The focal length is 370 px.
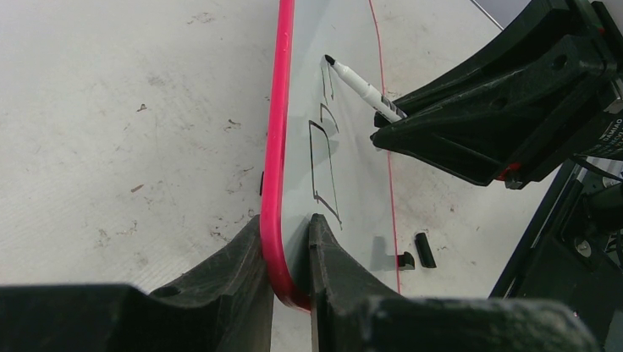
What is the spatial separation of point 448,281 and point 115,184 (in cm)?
37.3

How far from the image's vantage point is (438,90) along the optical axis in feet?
0.767

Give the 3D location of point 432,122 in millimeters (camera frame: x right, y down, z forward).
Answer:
(73, -32, 224)

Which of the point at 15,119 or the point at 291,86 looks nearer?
the point at 291,86

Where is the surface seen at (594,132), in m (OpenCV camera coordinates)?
(0.144, -0.022, 0.188)

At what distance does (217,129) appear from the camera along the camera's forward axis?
401 mm

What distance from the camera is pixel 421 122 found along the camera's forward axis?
0.228m

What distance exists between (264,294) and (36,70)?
0.390 m

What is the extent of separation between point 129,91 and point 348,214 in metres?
0.297

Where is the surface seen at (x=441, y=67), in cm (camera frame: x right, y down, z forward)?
(21.0, -17.6, 59.9)

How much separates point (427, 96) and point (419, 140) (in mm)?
28

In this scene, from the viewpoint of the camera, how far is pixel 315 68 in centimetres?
18.5

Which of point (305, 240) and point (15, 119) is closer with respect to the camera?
point (305, 240)

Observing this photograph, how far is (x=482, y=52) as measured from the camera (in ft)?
0.744

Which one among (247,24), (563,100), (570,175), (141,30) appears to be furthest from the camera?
(570,175)

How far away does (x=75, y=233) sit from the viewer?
0.308m

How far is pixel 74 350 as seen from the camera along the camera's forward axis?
0.030 meters

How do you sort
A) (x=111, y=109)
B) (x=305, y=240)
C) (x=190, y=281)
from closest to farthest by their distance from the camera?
(x=190, y=281), (x=305, y=240), (x=111, y=109)

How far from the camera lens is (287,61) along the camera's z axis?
148 millimetres

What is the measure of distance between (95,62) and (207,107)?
125 millimetres

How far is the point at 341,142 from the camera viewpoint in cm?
21.4

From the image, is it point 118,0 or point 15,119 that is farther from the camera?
point 118,0

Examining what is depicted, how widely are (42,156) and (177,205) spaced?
0.126 metres
